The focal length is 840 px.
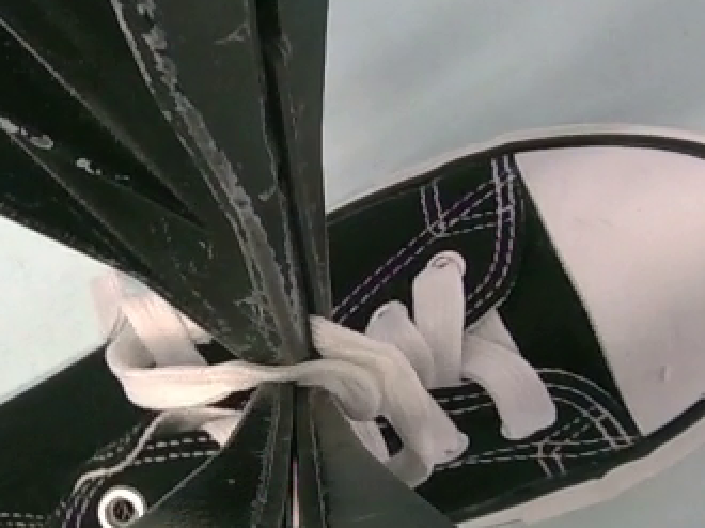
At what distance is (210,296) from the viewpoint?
0.13 metres

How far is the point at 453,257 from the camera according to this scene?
0.616 ft

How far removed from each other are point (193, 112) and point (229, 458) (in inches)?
1.71

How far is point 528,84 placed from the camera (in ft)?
0.78

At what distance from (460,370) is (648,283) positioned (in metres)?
0.04

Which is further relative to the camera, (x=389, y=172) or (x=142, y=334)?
(x=389, y=172)

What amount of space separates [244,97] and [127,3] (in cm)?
2.4

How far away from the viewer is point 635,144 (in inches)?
7.56

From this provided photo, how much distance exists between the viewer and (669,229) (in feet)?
0.59

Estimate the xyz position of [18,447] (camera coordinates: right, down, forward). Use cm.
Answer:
(-7.9, 4.3, 19.1)

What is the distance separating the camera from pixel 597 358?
0.571ft

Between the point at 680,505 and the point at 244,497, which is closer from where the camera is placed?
the point at 244,497

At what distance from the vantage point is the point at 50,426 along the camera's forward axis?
0.19 m

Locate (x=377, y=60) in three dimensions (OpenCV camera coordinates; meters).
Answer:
(0.007, -0.058, 0.245)

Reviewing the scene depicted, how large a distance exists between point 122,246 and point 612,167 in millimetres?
112

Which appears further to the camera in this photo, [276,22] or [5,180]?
[5,180]

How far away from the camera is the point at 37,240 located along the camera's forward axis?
24.8 centimetres

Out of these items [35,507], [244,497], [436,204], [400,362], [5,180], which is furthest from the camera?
[436,204]

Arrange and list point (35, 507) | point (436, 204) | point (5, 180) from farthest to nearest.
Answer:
point (436, 204)
point (35, 507)
point (5, 180)

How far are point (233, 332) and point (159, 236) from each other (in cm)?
2.2

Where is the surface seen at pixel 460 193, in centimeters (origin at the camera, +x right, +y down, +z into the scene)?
(2.5, -1.6, 19.6)

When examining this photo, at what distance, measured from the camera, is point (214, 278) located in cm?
12.4

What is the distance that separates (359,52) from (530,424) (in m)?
0.13
